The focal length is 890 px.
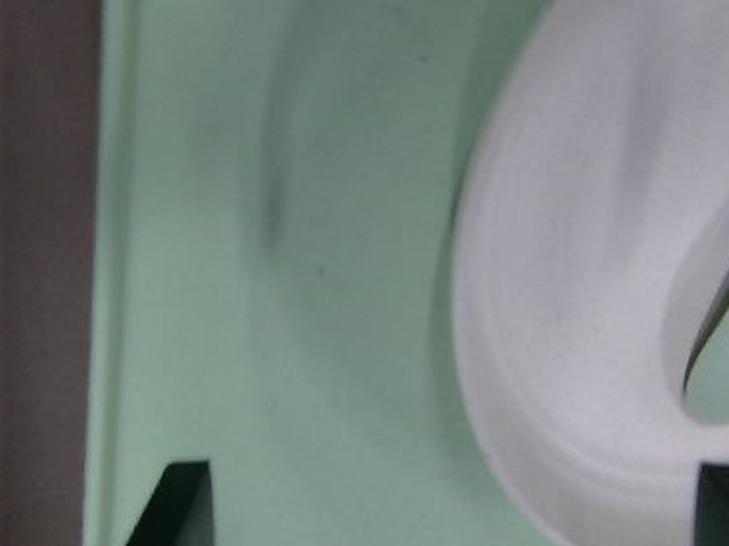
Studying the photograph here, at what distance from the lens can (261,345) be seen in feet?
0.75

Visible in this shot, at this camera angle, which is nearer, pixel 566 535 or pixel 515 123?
pixel 515 123

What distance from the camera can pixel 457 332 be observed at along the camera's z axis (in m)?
0.22

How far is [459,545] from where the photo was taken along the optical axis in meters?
0.27

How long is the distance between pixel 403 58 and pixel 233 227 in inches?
2.24

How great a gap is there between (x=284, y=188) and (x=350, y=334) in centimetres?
4.4

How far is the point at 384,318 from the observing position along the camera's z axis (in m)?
0.23

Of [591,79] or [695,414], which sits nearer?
[591,79]

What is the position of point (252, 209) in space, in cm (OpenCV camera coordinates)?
(-2.7, -1.5, 21.2)

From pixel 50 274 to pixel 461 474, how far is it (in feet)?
0.42

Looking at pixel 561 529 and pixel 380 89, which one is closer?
pixel 380 89

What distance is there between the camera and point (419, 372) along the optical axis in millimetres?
243

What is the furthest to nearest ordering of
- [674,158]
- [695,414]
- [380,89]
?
1. [695,414]
2. [674,158]
3. [380,89]

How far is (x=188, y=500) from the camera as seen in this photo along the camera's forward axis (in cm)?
14.1

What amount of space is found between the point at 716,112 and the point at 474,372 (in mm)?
93

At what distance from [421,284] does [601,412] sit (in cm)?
7.2

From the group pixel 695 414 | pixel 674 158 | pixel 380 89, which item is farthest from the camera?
pixel 695 414

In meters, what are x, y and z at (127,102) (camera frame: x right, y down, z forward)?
(-0.052, -0.038, 0.194)

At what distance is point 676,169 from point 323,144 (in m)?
0.10

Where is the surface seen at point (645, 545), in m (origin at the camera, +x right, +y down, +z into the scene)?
(0.084, 0.081, 0.274)

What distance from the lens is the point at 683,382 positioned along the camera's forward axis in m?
0.27

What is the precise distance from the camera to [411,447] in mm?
252

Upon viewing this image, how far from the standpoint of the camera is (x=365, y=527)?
0.851 ft
